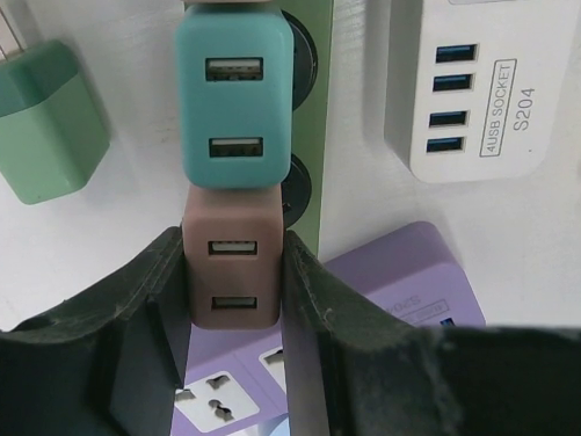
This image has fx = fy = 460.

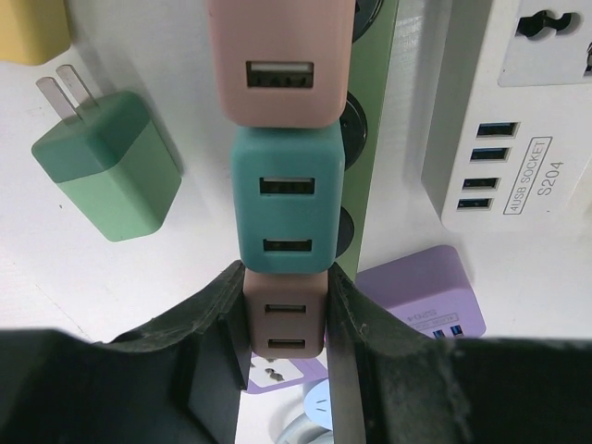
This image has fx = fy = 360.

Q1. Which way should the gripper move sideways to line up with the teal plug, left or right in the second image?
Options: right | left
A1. left

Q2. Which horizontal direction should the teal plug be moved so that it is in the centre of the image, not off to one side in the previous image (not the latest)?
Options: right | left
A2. right

